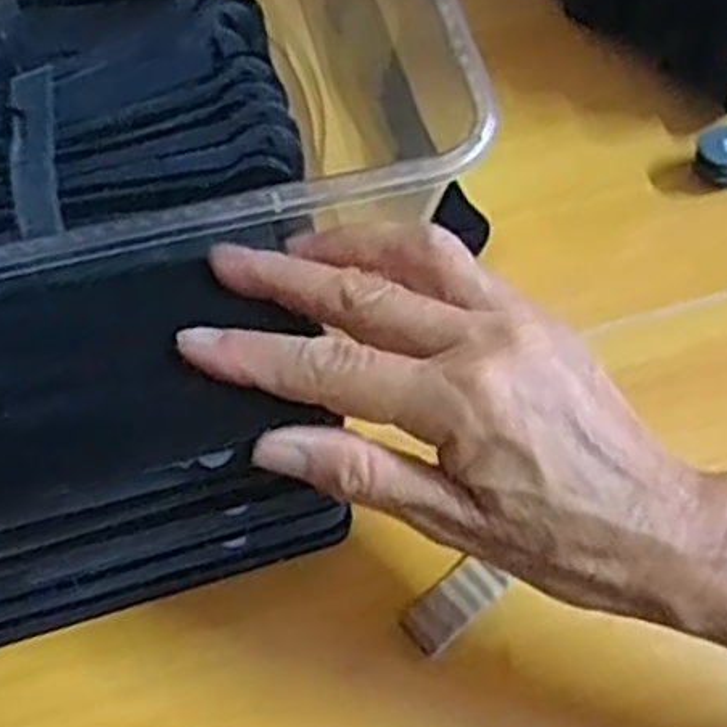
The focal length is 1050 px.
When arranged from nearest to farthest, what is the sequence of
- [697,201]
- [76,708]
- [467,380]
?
1. [467,380]
2. [76,708]
3. [697,201]

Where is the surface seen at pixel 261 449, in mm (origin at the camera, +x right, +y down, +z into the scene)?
(-30, 25, 303)

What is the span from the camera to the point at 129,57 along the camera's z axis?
0.420 m

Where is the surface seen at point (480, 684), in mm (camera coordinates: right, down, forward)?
(43, 120, 395)

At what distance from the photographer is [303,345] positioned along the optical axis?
0.304m

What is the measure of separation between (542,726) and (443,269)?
0.600 feet

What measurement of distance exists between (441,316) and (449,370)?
0.021 m

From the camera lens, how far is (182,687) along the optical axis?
389mm

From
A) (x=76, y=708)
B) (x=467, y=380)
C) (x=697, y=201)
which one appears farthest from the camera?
(x=697, y=201)

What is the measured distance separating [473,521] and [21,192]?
0.678ft

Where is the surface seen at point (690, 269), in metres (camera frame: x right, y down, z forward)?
(0.150, -0.043, 0.502)

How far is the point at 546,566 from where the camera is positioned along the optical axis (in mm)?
301

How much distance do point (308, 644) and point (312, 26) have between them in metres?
0.294

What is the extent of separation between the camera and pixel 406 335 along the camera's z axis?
0.307 meters

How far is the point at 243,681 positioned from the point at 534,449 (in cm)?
16.5

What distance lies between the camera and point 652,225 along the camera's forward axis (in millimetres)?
497

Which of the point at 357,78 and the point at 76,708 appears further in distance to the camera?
the point at 357,78

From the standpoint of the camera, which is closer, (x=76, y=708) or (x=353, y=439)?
(x=353, y=439)

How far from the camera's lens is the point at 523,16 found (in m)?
0.529

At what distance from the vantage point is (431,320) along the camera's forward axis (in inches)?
12.11

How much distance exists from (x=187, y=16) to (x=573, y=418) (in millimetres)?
245

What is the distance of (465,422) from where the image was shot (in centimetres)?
29.0
